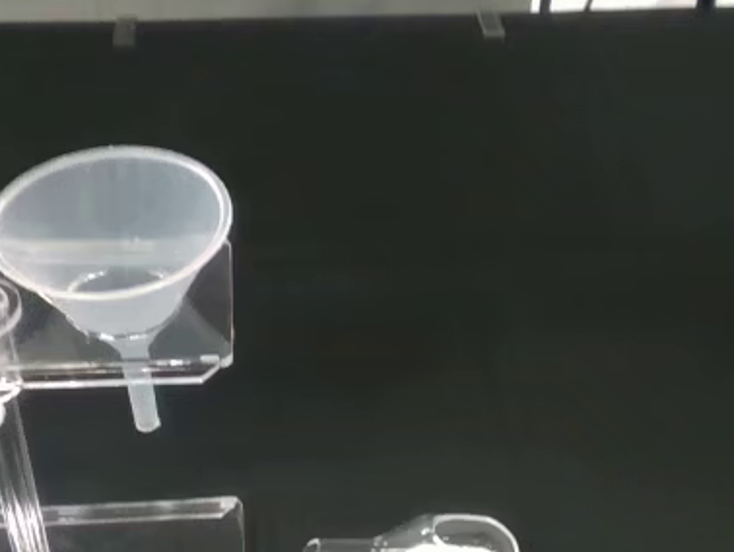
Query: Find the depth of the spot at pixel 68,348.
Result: 17in
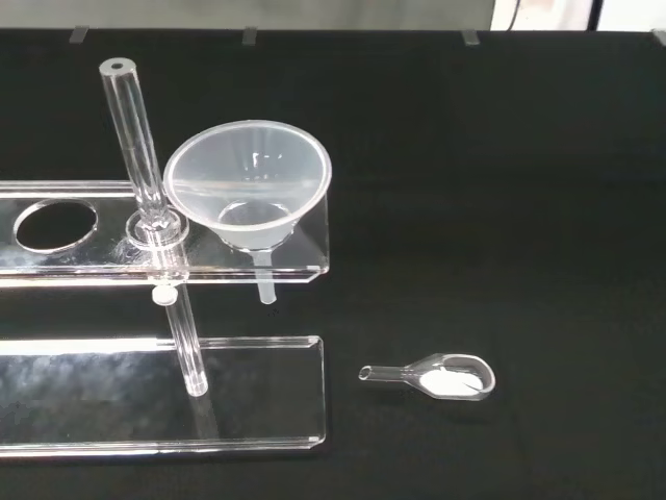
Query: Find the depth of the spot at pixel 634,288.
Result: 23in
